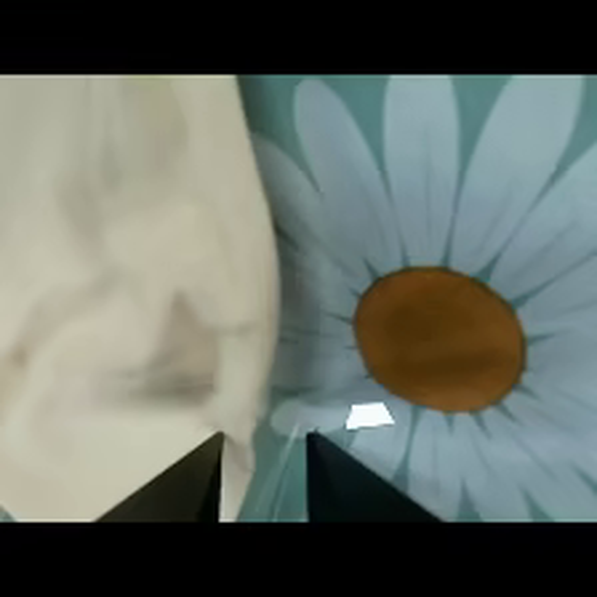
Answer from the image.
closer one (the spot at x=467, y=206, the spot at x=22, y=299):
the spot at x=467, y=206
